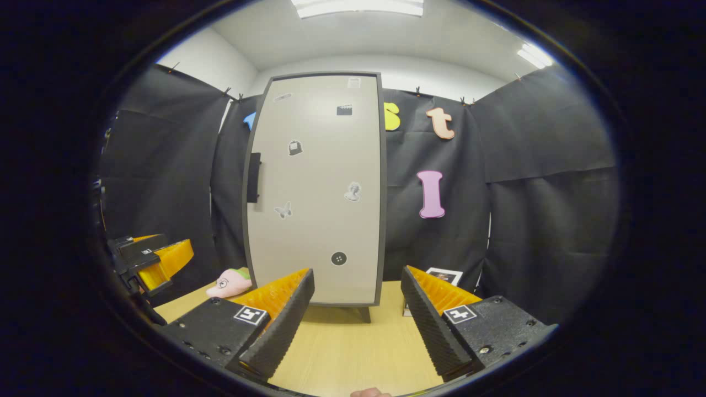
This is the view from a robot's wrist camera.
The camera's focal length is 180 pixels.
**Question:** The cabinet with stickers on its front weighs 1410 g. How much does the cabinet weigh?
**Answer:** The cabinet weighs 1410 g.

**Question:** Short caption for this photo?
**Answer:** Gripper facing a stickered cabinet

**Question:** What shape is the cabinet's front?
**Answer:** It is a tall rectangle, curved a little by the lens.

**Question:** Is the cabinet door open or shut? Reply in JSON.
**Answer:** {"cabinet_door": "shut"}

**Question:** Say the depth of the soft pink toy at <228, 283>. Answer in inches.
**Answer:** About 21.1 inches

